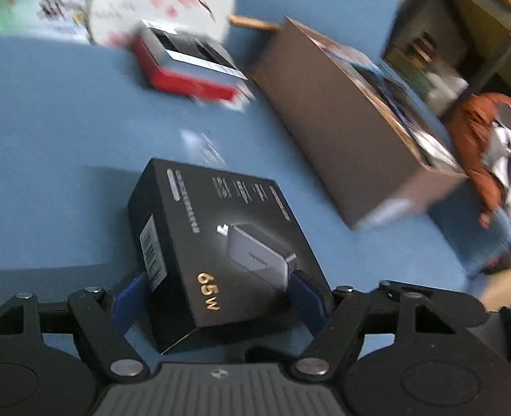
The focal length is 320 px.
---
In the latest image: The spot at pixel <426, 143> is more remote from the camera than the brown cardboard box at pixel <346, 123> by 6.8 cm.
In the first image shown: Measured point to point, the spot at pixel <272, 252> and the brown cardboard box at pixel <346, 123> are 25.6 cm apart.
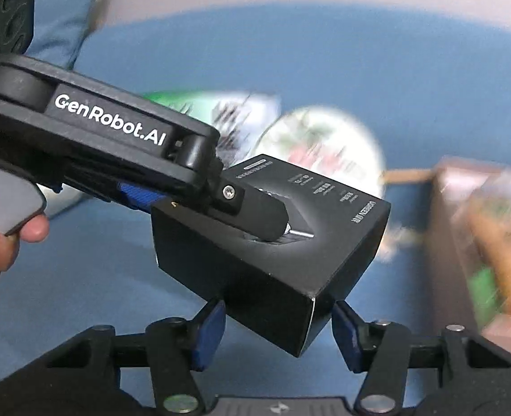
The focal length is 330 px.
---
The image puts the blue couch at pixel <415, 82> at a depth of 40.9 cm.
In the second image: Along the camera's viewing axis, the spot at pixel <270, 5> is 47.9 cm out.
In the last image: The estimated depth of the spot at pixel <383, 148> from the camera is 43.6 cm.
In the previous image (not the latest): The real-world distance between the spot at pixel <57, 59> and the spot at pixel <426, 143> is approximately 49.4 cm.
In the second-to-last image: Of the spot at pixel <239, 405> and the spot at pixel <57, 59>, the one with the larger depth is the spot at pixel <57, 59>.
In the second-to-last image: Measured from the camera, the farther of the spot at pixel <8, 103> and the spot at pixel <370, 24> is the spot at pixel <370, 24>.
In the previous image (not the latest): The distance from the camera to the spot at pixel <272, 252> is 15.2 cm.
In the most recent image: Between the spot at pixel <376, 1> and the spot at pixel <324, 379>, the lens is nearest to the spot at pixel <324, 379>.
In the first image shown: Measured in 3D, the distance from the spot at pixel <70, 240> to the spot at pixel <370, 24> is 65.5 cm.
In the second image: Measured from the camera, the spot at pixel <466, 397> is 4.8 cm away.
